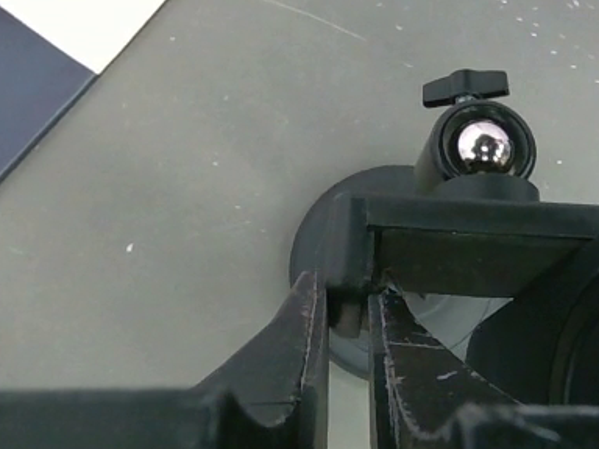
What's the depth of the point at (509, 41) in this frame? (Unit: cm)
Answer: Looks like 34.5 centimeters.
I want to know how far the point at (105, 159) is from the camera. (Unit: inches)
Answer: That's 13.3 inches.
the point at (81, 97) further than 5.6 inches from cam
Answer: Yep
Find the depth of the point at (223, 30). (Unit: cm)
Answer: 35.3 centimeters.
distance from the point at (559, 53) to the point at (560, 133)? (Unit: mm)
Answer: 50 millimeters
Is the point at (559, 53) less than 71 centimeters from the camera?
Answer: Yep
